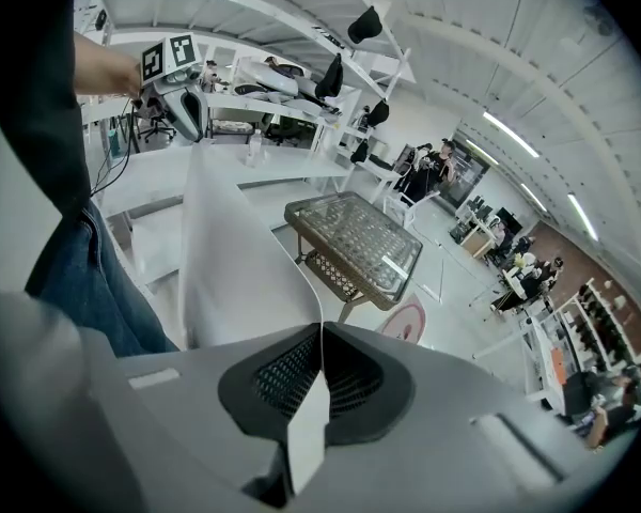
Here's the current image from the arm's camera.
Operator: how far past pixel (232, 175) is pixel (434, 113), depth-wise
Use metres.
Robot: 1.95
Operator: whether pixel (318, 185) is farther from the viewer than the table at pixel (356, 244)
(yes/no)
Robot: Yes
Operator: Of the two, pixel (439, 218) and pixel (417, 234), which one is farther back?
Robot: pixel (439, 218)
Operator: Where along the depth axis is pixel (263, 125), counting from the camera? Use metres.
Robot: 1.45
